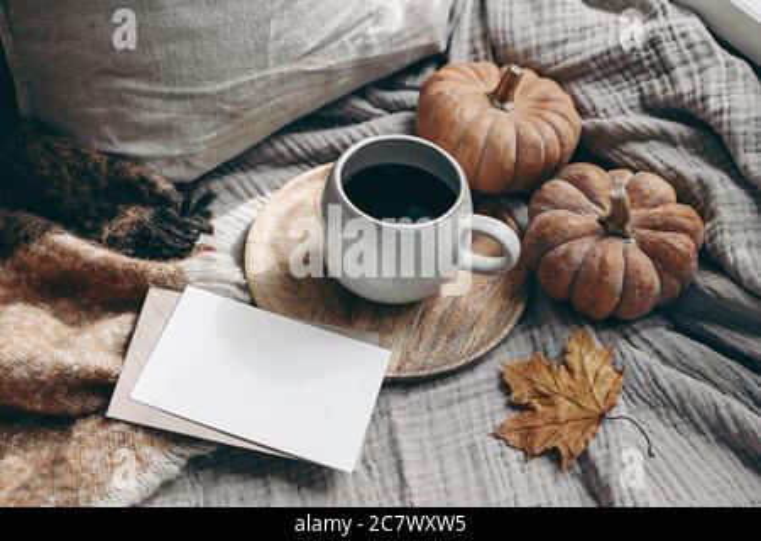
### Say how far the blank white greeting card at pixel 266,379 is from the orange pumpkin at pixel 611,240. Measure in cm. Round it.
My estimate is 25 centimetres.

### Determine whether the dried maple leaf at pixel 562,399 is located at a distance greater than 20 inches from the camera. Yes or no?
Yes.

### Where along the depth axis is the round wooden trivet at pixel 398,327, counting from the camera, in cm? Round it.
79 centimetres.

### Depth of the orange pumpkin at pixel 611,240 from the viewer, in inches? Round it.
That's 32 inches.

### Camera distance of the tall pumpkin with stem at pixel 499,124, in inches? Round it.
Close to 34 inches.

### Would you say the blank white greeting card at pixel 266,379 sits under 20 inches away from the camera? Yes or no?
No.

